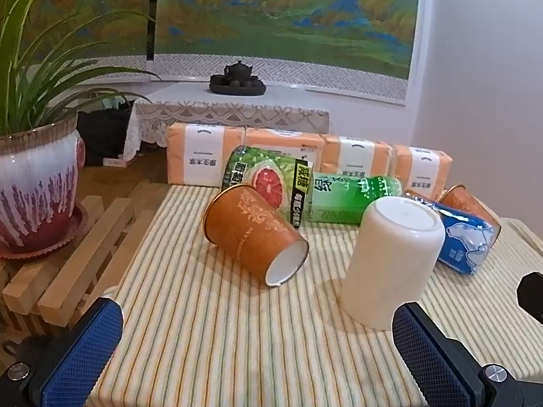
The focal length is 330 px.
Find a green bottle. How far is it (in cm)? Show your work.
Location: (342, 198)
Edge pixels: (352, 225), (355, 175)
Apparent span = sqrt((355 - 352)**2 + (225 - 175)**2) = 50 px
Real span ~ 6.3 cm
Distance from the camera = focal length * real span / apparent span = 330 * 6.3 / 50 = 41.6 cm
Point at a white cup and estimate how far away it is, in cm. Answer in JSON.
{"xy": [390, 262], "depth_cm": 23.4}
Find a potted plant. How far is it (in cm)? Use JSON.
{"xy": [22, 182], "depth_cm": 26.7}
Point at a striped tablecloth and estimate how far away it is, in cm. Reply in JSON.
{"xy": [225, 353], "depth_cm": 22.9}
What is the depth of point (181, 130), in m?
0.464
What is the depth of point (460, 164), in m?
1.389
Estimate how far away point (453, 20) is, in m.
1.335
